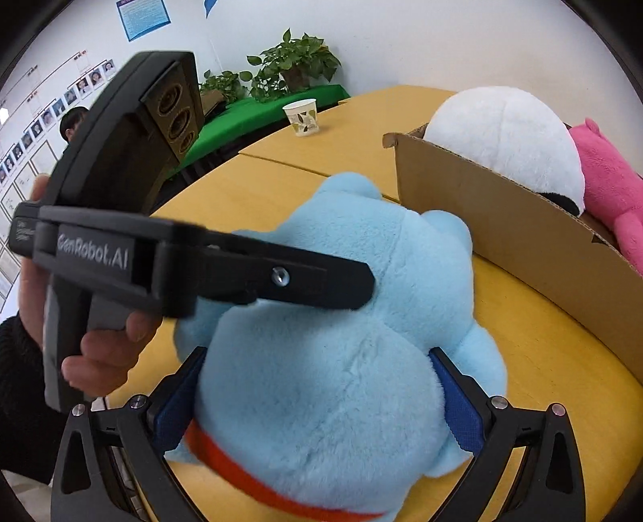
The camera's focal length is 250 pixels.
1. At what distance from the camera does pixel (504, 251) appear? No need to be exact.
15 centimetres
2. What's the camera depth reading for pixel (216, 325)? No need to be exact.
10 centimetres
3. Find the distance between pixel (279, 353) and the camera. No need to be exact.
8 centimetres
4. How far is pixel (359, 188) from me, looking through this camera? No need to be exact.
14 centimetres
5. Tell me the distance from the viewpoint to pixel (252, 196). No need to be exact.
32 centimetres
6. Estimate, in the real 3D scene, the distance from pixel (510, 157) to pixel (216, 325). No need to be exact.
20 centimetres
